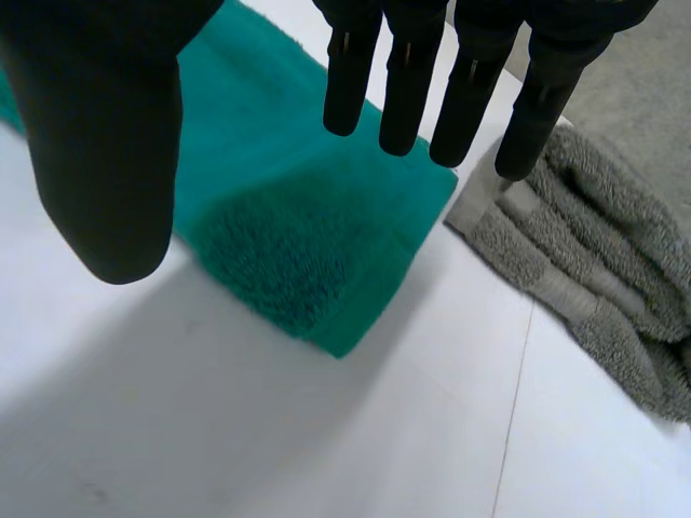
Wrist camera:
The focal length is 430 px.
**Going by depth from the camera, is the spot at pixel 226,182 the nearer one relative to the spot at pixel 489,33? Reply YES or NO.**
NO

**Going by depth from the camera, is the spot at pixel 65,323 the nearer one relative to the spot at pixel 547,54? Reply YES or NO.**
NO

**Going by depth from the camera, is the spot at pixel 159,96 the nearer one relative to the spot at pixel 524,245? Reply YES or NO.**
YES

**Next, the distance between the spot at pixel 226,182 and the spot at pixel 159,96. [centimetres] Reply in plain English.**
Straight line: 13.5 centimetres.

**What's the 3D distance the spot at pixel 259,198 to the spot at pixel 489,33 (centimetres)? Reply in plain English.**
I get 11.8 centimetres.

